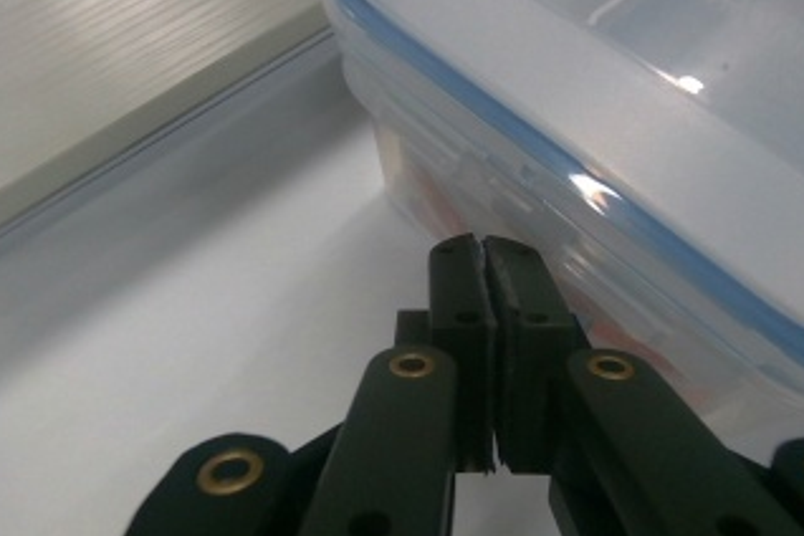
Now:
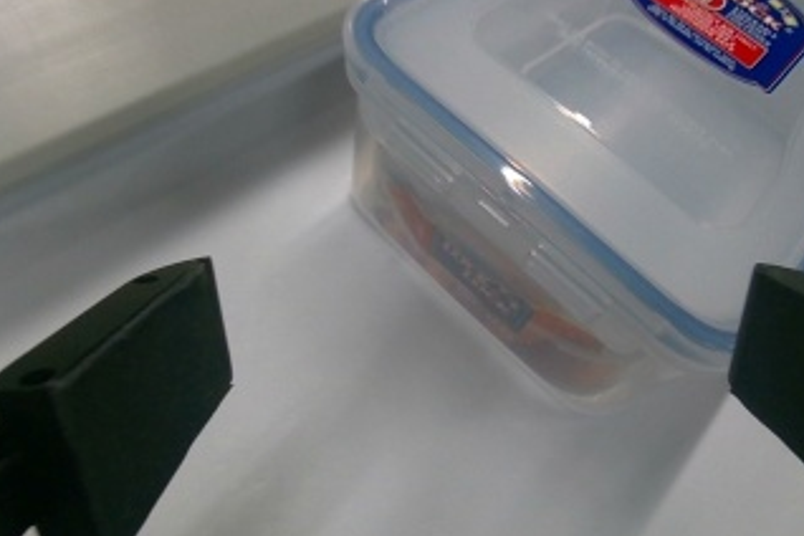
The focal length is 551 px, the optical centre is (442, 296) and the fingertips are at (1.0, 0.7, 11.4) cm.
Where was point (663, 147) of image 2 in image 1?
[787, 89]
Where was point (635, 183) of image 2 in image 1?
[734, 144]
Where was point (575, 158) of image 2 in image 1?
[644, 120]
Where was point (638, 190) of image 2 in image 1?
[737, 154]
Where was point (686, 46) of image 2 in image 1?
out of view
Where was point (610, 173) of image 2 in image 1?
[696, 135]
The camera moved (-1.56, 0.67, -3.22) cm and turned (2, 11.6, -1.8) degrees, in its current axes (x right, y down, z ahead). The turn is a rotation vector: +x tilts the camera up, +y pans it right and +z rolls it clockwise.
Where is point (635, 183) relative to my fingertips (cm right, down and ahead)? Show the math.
In image 1: (734, 144)
Lens distortion: small
With the camera's turn undone = (734, 144) rotated by (-2, -11.6, 1.8) degrees = (605, 183)
Parallax in x = 605 − 635 = -30 px
Pixels from centre = 605 − 442 = 163 px
Depth = (focal length × move right − pixels from centre × move ahead) / parallax = (551 × (-1.56) − 163 × (-3.22)) / (-30) = (-859.56 − (-524.86)) / (-30) = -334.7 / (-30) = 11.2 cm
Right of the camera = (x − centre x) × depth / focal length = (635 − 442) × 11.2 / 551 = 3.9 cm
Down from the camera = (y − centre y) × depth / focal length = (183 − 296) × 11.2 / 551 = -2.3 cm
From the fingertips = (right, down, depth) − fingertips = (3.9, -2.3, 11.2) − (1.0, 0.7, 11.4) = (2.9, -3.0, -0.2) cm
If I closed now, would that point be between the fingertips? no
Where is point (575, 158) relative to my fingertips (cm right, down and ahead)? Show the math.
In image 1: (644, 120)
Lens distortion: small
With the camera's turn undone = (644, 120) rotated by (-2, -11.6, 1.8) degrees = (528, 154)
Parallax in x = 528 − 575 = -47 px
Pixels from centre = 528 − 442 = 86 px
Depth = (focal length × move right − pixels from centre × move ahead) / parallax = (551 × (-1.56) − 86 × (-3.22)) / (-47) = (-859.56 − (-276.92)) / (-47) = -582.64 / (-47) = 12.4 cm
Right of the camera = (x − centre x) × depth / focal length = (575 − 442) × 12.4 / 551 = 3.0 cm
Down from the camera = (y − centre y) × depth / focal length = (158 − 296) × 12.4 / 551 = -3.1 cm
From the fingertips = (right, down, depth) − fingertips = (3.0, -3.1, 12.4) − (1.0, 0.7, 11.4) = (2.0, -3.8, 1.0) cm
If I closed now, would that point be between the fingertips? no
